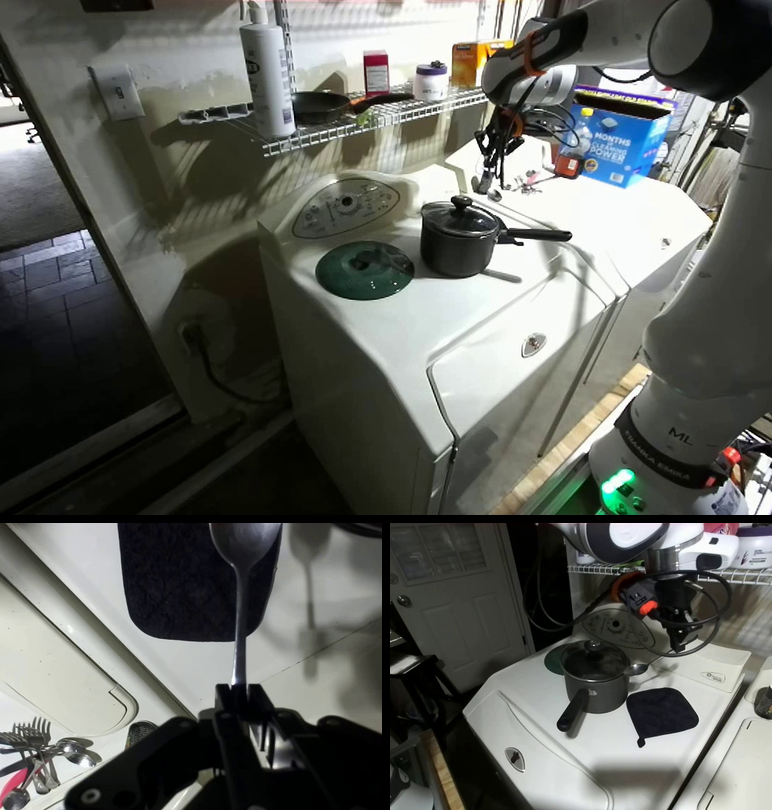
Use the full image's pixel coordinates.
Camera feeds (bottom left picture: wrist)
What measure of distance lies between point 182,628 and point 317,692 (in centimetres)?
20.9

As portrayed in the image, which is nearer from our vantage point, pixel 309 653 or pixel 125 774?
pixel 125 774

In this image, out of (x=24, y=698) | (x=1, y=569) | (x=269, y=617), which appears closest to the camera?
(x=1, y=569)

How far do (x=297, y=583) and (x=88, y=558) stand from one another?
22.2 centimetres

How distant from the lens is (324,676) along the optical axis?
393 millimetres

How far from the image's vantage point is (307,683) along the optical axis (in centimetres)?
39.8

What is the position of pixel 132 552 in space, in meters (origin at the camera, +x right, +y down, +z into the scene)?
(-0.057, -0.111, 0.284)

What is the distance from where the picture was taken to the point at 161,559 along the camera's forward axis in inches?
11.38

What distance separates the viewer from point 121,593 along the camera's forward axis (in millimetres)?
315

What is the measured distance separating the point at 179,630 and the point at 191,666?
0.06 meters

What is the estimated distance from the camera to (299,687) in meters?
0.40

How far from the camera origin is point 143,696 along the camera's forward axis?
0.40 m

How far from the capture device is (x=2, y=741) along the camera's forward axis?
42.5 cm

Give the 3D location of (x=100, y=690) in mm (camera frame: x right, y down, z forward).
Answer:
(-117, 31, 377)

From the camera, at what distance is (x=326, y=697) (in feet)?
1.32

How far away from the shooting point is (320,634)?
0.36m

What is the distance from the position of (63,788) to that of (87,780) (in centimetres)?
48.2

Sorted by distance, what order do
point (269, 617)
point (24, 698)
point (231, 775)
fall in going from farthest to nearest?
point (24, 698)
point (269, 617)
point (231, 775)

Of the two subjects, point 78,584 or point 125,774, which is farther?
point 78,584

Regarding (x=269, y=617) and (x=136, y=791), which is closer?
(x=136, y=791)

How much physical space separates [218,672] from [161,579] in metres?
0.15

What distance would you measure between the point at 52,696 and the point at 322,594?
35.2 cm

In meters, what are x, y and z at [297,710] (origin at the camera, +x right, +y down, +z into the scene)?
(0.150, 0.061, 0.412)
